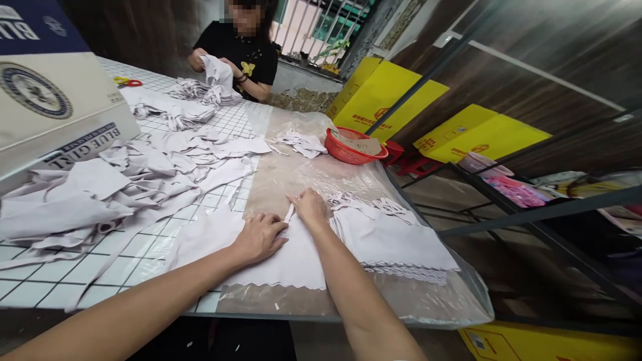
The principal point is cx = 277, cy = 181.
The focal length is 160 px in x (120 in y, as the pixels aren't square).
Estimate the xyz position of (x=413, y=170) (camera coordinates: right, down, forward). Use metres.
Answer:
(1.970, -0.210, 2.306)

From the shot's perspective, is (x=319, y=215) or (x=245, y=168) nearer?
(x=319, y=215)

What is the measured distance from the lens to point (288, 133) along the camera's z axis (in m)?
0.767

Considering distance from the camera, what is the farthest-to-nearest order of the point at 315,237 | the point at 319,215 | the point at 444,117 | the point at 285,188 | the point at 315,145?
the point at 444,117 > the point at 315,145 > the point at 285,188 > the point at 319,215 > the point at 315,237

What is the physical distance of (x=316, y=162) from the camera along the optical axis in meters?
0.649

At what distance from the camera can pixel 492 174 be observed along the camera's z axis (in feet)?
3.722

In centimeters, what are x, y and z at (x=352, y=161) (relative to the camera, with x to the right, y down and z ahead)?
(34.4, -12.2, 73.5)

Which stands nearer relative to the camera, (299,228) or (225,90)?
(299,228)

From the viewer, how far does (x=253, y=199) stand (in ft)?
1.365

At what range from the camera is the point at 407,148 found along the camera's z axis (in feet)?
7.329

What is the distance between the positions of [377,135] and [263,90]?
127.0 centimetres

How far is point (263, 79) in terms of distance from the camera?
909 millimetres

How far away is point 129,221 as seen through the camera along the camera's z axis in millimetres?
300

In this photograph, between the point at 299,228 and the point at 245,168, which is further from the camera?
the point at 245,168

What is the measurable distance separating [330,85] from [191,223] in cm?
202.1

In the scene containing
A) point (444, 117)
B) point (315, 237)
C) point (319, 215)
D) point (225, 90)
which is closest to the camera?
point (315, 237)

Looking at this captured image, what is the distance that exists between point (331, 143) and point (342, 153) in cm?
7.6

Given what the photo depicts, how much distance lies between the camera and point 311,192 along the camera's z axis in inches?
16.62

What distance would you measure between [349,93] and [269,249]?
1.765 metres

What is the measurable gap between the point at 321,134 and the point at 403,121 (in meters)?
1.416

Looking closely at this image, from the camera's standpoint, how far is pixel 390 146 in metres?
1.826

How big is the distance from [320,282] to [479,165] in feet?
5.338

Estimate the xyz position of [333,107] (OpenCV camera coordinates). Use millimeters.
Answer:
(583, -1010, 1650)
